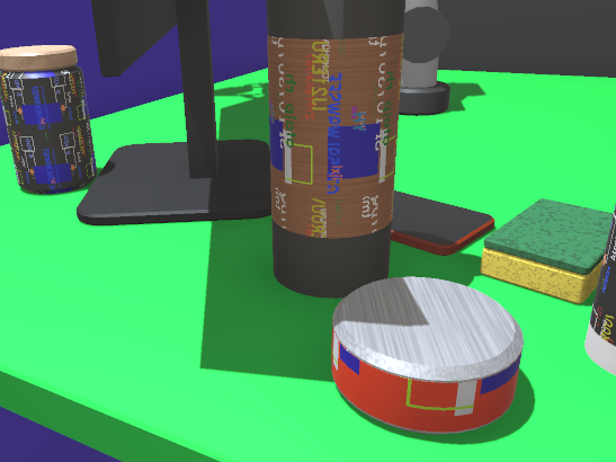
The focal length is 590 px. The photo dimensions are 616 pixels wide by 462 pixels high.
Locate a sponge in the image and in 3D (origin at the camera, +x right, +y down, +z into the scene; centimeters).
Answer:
(550, 249), at (14.4, 1.1, 36.6)

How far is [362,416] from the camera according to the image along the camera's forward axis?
0.873 feet

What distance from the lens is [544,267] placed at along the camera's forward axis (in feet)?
1.19

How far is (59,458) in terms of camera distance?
90.4 centimetres

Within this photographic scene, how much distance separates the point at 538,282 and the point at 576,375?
0.267ft

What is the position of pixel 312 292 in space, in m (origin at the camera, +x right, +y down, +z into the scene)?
(0.002, 0.037, 0.363)

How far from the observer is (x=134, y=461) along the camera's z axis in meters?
0.27

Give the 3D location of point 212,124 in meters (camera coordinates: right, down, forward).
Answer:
(-0.086, -0.095, 0.525)

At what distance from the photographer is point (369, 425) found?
26.1 centimetres

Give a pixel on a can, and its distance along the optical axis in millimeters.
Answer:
(426, 354), 250 millimeters

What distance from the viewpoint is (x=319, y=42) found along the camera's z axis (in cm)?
30.4

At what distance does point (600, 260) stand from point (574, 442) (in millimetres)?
143

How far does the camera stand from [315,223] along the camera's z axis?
0.34 m

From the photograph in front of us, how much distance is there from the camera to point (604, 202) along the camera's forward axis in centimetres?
51.2
